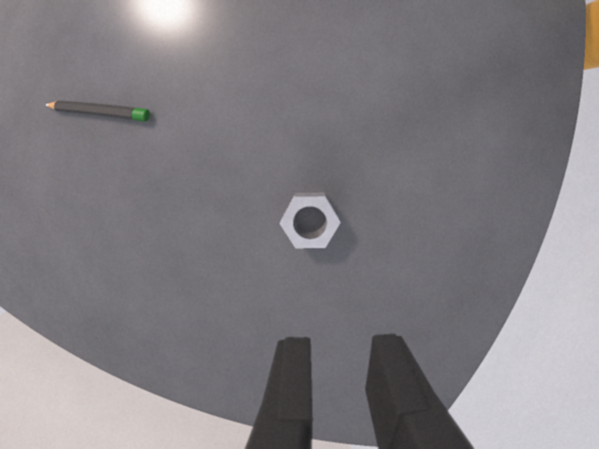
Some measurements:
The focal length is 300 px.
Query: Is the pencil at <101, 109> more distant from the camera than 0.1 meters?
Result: Yes.
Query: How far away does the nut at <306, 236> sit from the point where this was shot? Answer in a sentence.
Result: The camera is separated from the nut at <306, 236> by 0.231 meters.
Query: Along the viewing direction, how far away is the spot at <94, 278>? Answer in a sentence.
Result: From where the picture was taken, the spot at <94, 278> is about 0.268 meters away.
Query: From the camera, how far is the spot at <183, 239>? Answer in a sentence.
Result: Measured from the camera, the spot at <183, 239> is 0.251 meters away.
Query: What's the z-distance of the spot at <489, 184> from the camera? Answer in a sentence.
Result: From where the picture was taken, the spot at <489, 184> is about 0.226 meters away.
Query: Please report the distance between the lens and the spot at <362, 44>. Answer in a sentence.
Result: From where the picture was taken, the spot at <362, 44> is about 0.204 meters away.
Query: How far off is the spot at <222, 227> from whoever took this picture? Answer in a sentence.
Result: Looking through the camera, the spot at <222, 227> is about 0.247 meters away.
